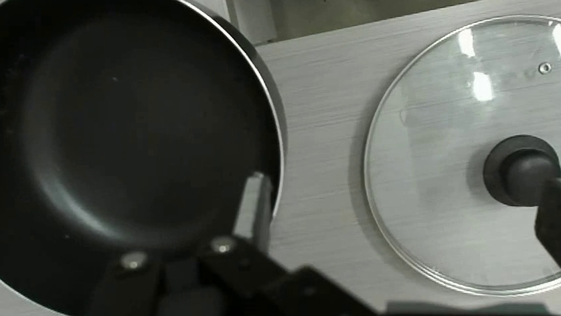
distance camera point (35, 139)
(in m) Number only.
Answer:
0.438
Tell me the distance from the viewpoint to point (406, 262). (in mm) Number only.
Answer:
459
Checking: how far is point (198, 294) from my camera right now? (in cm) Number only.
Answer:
11.3
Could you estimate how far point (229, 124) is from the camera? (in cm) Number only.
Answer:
43.6
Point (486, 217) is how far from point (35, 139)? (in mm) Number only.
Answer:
406
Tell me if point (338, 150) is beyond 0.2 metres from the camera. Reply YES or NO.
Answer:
YES
